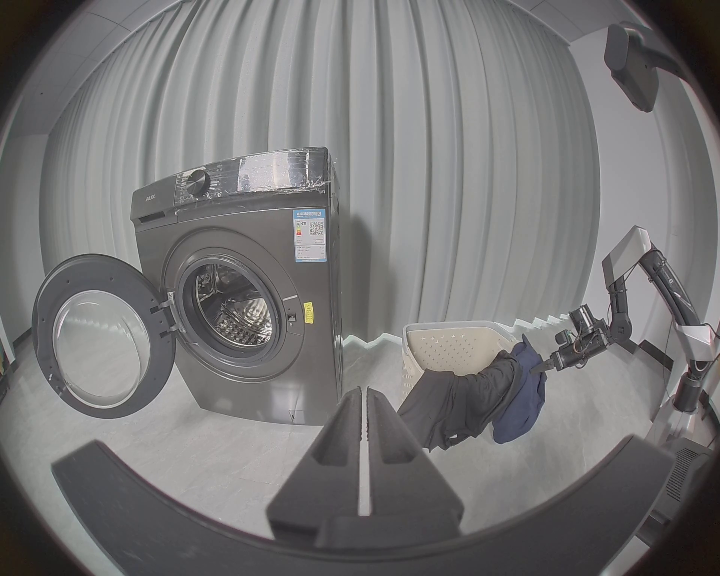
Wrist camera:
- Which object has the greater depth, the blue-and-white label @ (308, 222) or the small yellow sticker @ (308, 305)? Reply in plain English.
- Between the blue-and-white label @ (308, 222) and the small yellow sticker @ (308, 305), the more distant from the lens is the small yellow sticker.
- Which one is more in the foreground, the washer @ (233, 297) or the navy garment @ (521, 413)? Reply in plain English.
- Comparing the washer @ (233, 297) and the navy garment @ (521, 413), the smaller distance from the camera belongs to the navy garment.
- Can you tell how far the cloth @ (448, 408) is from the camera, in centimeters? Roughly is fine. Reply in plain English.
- The z-distance from the camera to the cloth @ (448, 408) is 41 centimeters.
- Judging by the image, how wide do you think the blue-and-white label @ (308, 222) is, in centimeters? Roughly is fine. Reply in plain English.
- The physical width of the blue-and-white label @ (308, 222) comes out to 7 centimeters.
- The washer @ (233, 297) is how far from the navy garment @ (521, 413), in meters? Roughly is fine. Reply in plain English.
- Measured point to point, the navy garment @ (521, 413) and the washer @ (233, 297) are 1.14 meters apart.
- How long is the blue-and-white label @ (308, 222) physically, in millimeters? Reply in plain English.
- Along its longest axis, the blue-and-white label @ (308, 222) measures 110 millimeters.
